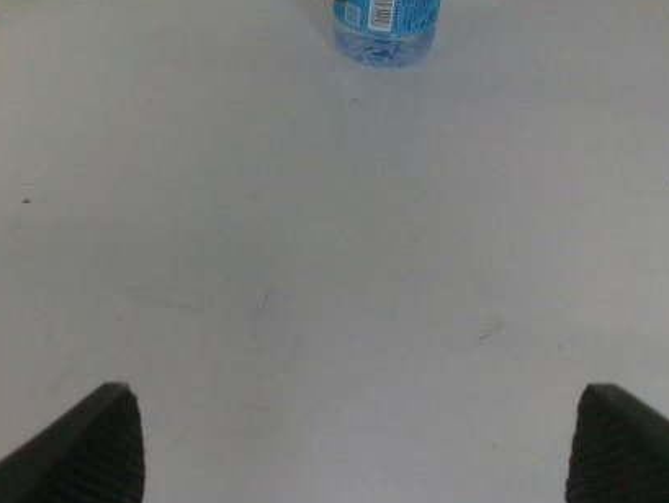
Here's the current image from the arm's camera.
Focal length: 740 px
### Which is farther out, the spot at pixel [476, 477] or the spot at pixel [617, 226]?
the spot at pixel [617, 226]

### How far does the spot at pixel [638, 184] lie from the point of view of this shot? Say it as you would aloud.
forty centimetres

### From the camera's viewpoint, is the spot at pixel [529, 299] closer in than the spot at pixel [18, 125]?
yes

### Range to the spot at pixel [331, 18]? Say it as you would aloud.
fifty-one centimetres

